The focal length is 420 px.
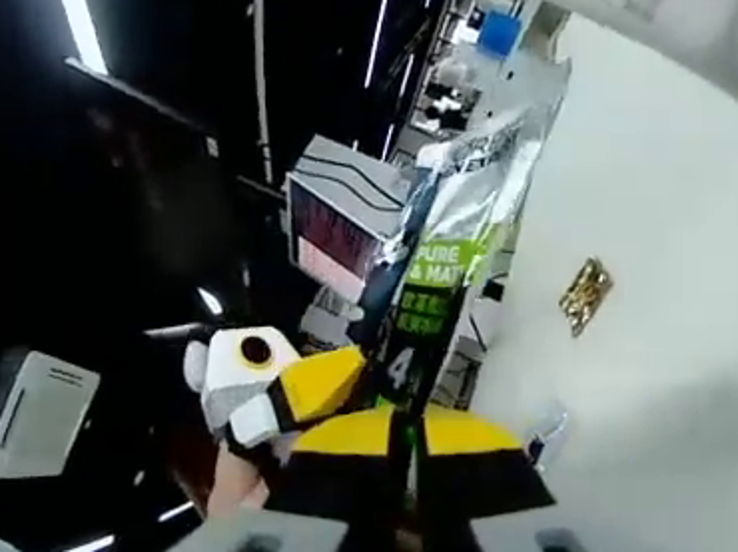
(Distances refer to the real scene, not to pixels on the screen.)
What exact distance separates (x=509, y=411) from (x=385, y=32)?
5788 mm

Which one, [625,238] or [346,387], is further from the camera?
[625,238]

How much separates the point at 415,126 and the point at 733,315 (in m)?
6.149

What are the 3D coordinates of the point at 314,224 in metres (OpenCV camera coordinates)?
(-0.094, -0.087, 0.706)

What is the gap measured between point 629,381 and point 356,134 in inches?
239.49

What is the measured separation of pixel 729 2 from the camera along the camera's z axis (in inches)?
2.11

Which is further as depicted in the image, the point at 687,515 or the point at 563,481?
the point at 563,481

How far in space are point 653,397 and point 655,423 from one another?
0.018 meters

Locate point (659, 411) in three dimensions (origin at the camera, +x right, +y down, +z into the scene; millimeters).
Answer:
(159, 83, 187)

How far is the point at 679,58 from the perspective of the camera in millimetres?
76

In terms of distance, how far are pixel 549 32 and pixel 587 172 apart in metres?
2.536

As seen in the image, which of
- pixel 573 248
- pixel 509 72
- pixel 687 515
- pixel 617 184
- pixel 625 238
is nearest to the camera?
pixel 687 515

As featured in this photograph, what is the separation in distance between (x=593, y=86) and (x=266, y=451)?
0.624m

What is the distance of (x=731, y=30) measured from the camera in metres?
0.058

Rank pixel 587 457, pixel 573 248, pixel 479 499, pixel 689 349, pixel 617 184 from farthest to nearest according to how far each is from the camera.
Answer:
pixel 573 248 > pixel 617 184 > pixel 587 457 > pixel 689 349 > pixel 479 499

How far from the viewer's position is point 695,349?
0.577ft

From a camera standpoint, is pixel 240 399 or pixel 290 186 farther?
pixel 290 186

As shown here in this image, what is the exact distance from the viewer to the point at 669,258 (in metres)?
0.231

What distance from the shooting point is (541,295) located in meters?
0.457

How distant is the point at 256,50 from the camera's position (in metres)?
3.180

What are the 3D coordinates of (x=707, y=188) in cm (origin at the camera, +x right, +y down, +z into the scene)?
(21.8, -5.0, 20.3)

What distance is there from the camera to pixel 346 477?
3.13 inches

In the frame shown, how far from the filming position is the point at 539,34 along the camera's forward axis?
2.305 metres
